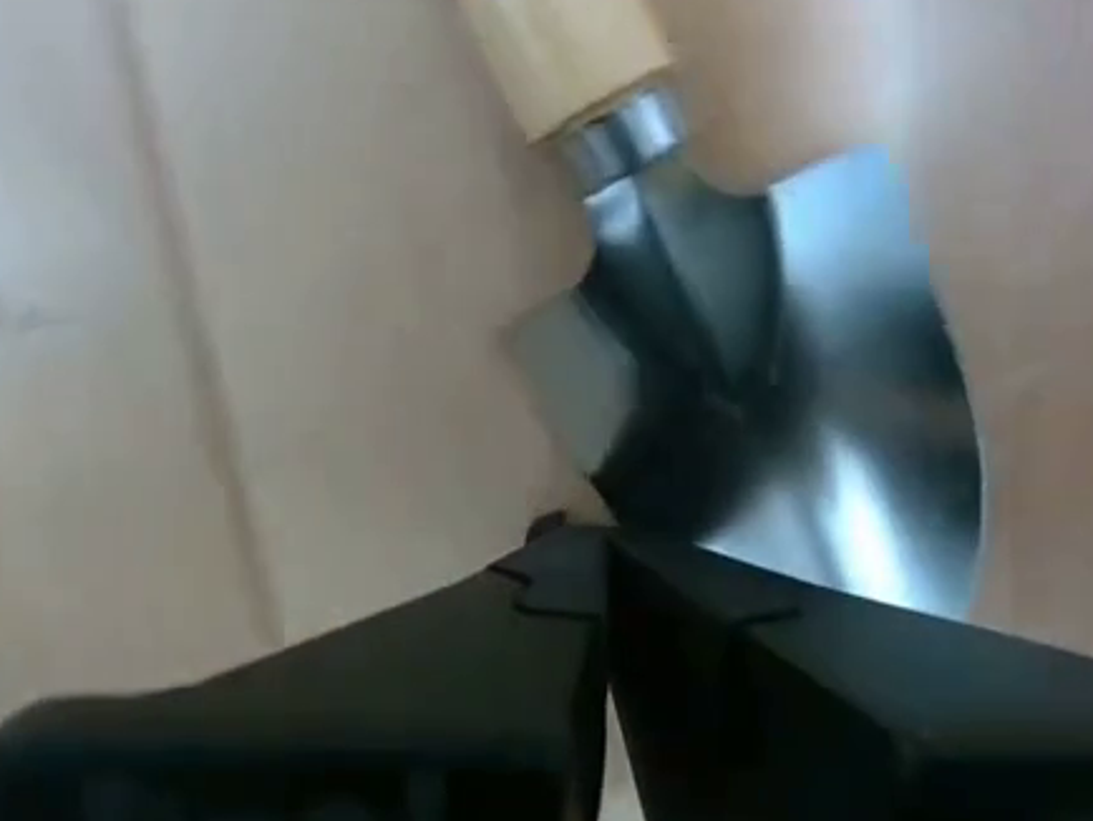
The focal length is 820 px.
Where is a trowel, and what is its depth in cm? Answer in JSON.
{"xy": [741, 366], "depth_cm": 9.4}
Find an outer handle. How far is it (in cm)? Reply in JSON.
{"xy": [562, 16], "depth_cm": 8.1}
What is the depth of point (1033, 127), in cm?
8.2
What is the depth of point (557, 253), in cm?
9.2
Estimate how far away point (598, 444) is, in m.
0.099
